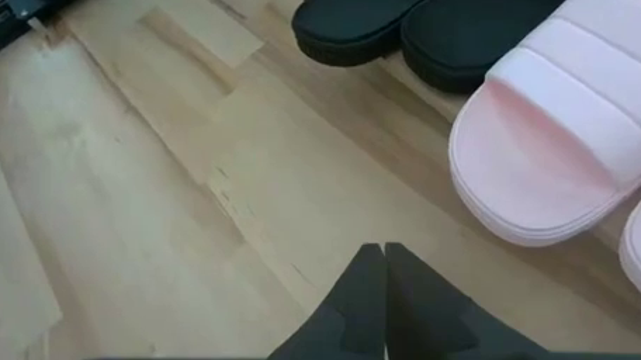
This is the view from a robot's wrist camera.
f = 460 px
Question: What's the z-distance of the spot at x=13, y=166 from the camera?
Answer: 18.3in

Question: Which would the camera see as farther away: the spot at x=121, y=141 or the spot at x=595, y=83?
Answer: the spot at x=121, y=141

Question: The spot at x=416, y=189 is how far from the camera?
Answer: 12.7in

Question: Please report the distance between the lens and the spot at x=463, y=28.
Answer: 11.4in

Question: At what distance from the camera does the spot at x=191, y=28 appear?
Answer: 19.8in

Question: What is the depth value of the spot at x=159, y=59?
Answer: 19.3in

